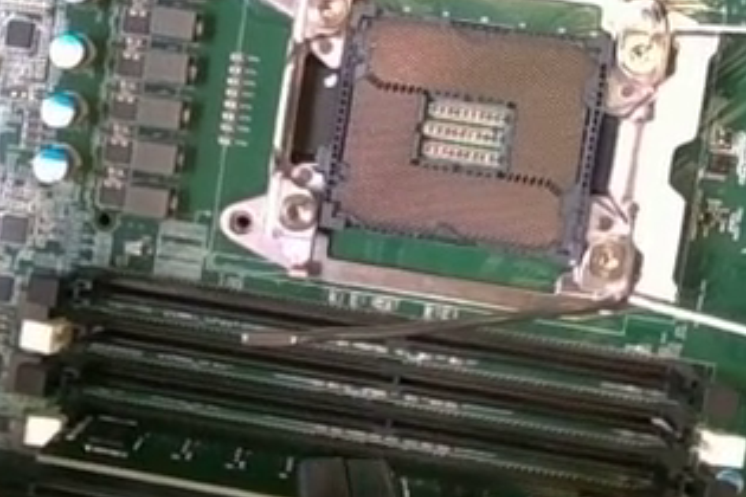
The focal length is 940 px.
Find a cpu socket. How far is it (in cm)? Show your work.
Pixel: (436, 126)
Edge pixels: (281, 104), (669, 163)
Size in the image = √((669 - 281)² + (163 - 104)²) = 392 px
Real size ≈ 8.6 cm
Depth = focal length · real size / size in the image = 940 · 8.6 / 392 = 20.6 cm
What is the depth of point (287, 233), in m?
0.214
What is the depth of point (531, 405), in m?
0.211
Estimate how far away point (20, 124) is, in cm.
22.3
